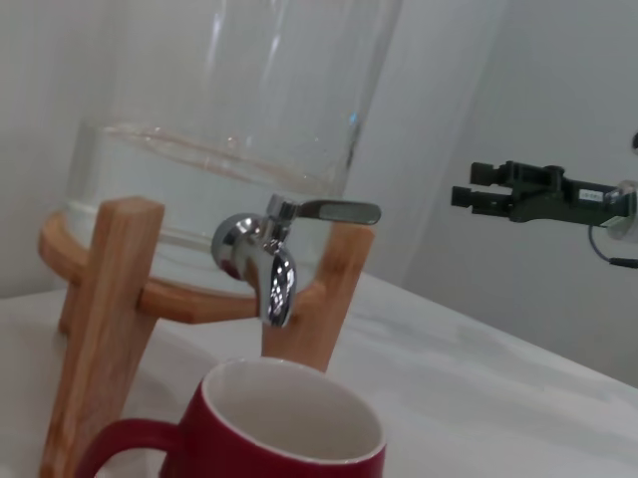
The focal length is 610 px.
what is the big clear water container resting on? a wooden stand
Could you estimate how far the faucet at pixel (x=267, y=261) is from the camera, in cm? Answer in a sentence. In camera coordinates, the faucet at pixel (x=267, y=261) has a depth of 26.7 cm.
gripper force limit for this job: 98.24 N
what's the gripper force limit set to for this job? 98.24 N
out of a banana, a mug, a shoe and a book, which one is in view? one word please mug
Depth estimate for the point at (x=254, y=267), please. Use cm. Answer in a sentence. The point at (x=254, y=267) sits 26.9 cm from the camera.
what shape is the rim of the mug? the rim of the mug is round.
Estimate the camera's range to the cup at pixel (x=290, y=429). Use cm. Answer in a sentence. Relative to the camera, the cup at pixel (x=290, y=429) sits at a depth of 27.4 cm.
